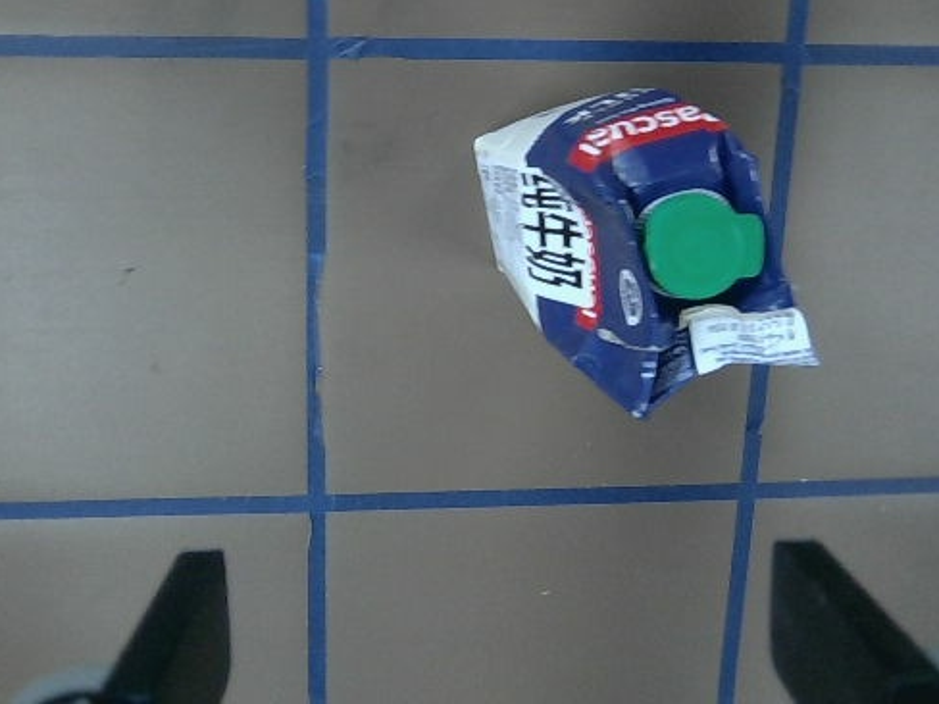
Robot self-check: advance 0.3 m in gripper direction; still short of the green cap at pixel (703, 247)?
No.
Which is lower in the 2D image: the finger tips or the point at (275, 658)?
The point at (275, 658).
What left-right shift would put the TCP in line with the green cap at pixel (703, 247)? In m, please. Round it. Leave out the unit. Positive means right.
0.07
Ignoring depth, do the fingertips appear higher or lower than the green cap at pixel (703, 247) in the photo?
Lower.
